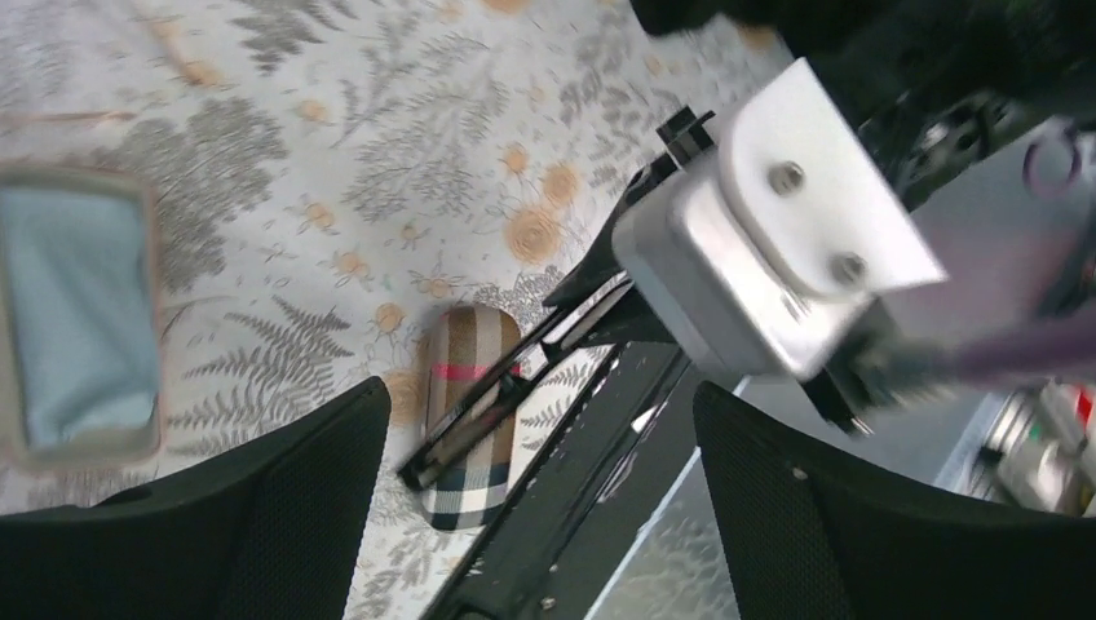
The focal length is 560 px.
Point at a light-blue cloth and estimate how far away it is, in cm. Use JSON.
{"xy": [70, 233], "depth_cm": 28.4}
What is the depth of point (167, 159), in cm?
30.8
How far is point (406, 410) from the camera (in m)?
0.386
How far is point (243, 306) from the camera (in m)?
0.335
